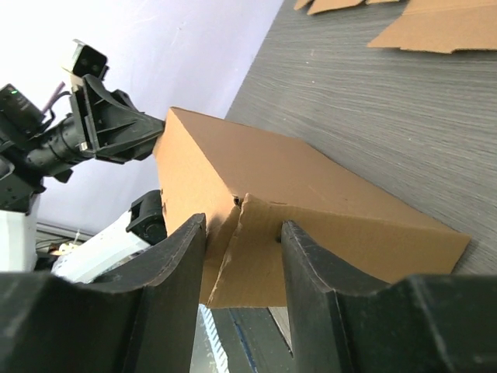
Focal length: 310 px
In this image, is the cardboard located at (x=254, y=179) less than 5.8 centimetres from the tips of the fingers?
yes
